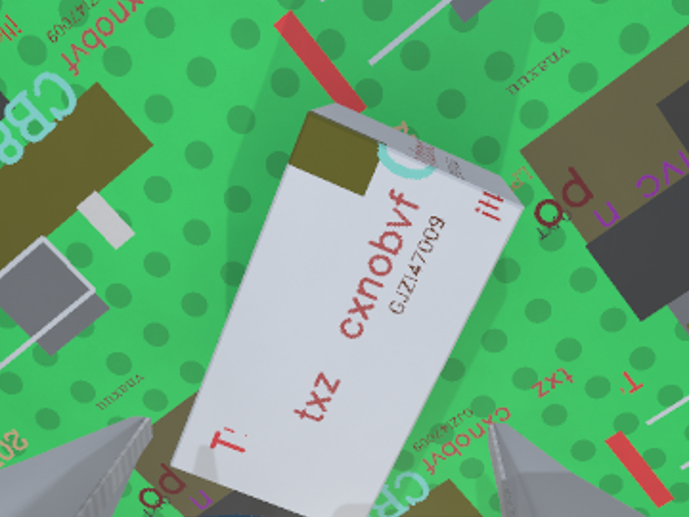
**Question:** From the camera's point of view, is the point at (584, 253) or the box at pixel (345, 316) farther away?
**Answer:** The point at (584, 253).

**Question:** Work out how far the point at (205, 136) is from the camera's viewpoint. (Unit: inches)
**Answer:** 7.2 inches.

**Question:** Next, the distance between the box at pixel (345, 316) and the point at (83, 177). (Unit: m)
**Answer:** 0.108 meters.

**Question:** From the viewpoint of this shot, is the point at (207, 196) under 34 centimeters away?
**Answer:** Yes.

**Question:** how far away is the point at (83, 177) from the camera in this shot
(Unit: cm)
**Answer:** 19.5 centimeters.

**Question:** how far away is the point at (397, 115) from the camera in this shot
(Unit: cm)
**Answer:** 17.3 centimeters.

